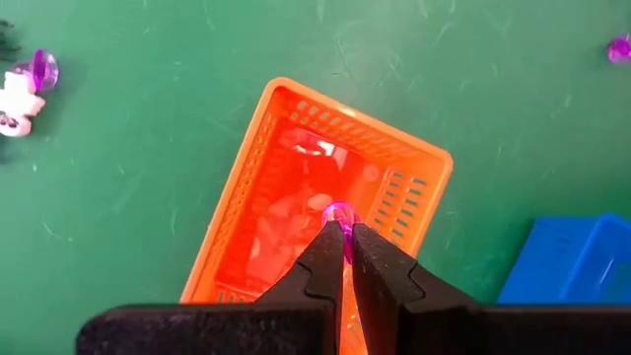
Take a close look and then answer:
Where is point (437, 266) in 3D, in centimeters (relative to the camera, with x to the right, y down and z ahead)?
(9.5, 6.9, 25.5)

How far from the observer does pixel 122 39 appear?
19.6 centimetres

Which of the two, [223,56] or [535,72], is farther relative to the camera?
[535,72]

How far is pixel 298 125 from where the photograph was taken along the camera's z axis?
21.5cm

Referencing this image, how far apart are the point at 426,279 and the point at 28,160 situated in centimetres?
24.2

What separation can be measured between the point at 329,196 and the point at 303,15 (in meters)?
0.124

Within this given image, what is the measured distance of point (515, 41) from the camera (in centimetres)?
24.1

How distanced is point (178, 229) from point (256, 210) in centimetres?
5.4

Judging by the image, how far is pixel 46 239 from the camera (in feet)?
0.667

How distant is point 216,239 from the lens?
0.167 meters

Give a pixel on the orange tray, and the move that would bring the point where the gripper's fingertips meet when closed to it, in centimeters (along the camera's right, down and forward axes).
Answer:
(295, 104), offset (-2.3, -6.2, 7.0)

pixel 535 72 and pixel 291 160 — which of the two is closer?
pixel 291 160

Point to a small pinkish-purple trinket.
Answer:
[339,213]

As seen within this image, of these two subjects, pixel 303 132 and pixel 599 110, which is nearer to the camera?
pixel 303 132

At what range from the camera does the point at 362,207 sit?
233 mm

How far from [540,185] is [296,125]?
0.209m

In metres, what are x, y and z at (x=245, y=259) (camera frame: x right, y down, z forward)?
(-0.051, 0.055, 0.222)

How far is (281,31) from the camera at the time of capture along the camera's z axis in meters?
0.212

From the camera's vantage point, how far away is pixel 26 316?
20.7cm
